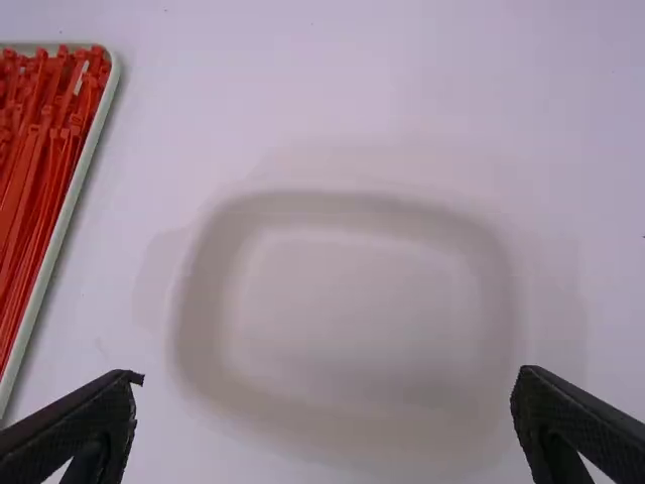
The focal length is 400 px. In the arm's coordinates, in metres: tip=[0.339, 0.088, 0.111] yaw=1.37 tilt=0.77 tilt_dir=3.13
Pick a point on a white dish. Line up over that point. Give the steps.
White dish: pixel (343, 314)
Going straight down, the gripper lands at: (373, 379)
Offset right in the image ≈ -0.017 m
Offset up in the image ≈ 0.038 m
Image right, in the arm's axes = (cos(yaw), sin(yaw)) = (cos(1.37), sin(1.37)) = (0.199, 0.980)
Image up, in the arm's axes = (-sin(yaw), cos(yaw)) = (-0.980, 0.199)
Move = offset right × image right + offset up × image up = -0.017 × (0.199, 0.980) + 0.038 × (-0.980, 0.199) = (-0.041, -0.009) m
Target = tip + move = (0.339, 0.088) + (-0.041, -0.009) = (0.298, 0.079) m
Length of the move = √((-0.041)² + (-0.009)²) = 0.042 m
Lined up before moving (within 0.02 m)? 0.042 ≥ 0.02, so no
